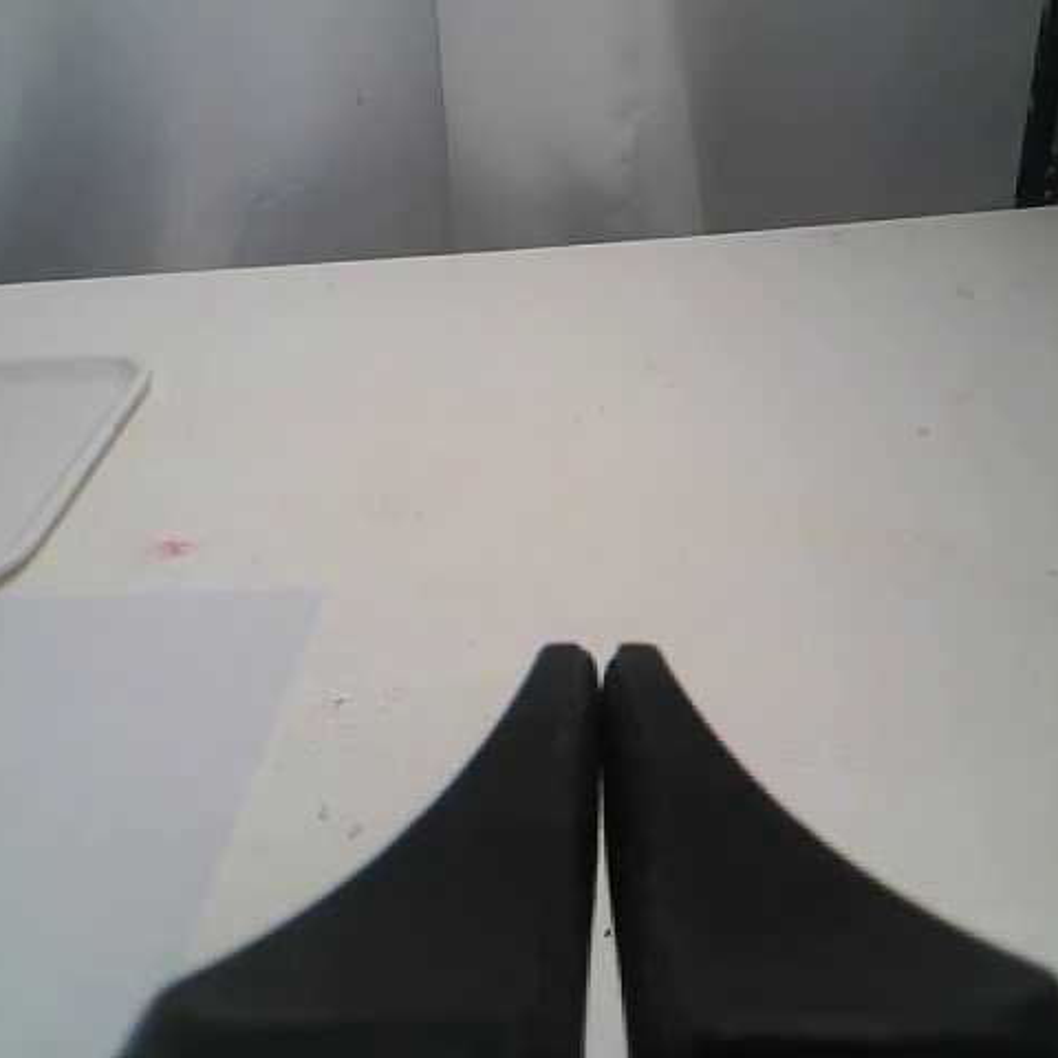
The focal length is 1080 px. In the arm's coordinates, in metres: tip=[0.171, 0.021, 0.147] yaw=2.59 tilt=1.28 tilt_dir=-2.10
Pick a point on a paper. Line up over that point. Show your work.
Paper: pixel (36, 816)
Where the gripper would land: below the image
Offset right in the image ≈ -0.175 m
Offset up in the image ≈ 0.130 m
Image right, in the arm's axes = (cos(yaw), sin(yaw)) = (cos(2.59), sin(2.59)) = (-0.852, 0.524)
Image up, in the arm's axes = (-sin(yaw), cos(yaw)) = (-0.524, -0.852)
Move = offset right · image right + offset up · image up = -0.175 · (-0.852, 0.524) + 0.130 · (-0.524, -0.852) = (0.081, -0.202) m
Goal = tip + move = (0.171, 0.021) + (0.081, -0.202) = (0.252, -0.181) m
Distance to move = √(0.081² + (-0.202)²) = 0.218 m
Lined up already (within 0.02 m)? 0.218 ≥ 0.02, so no
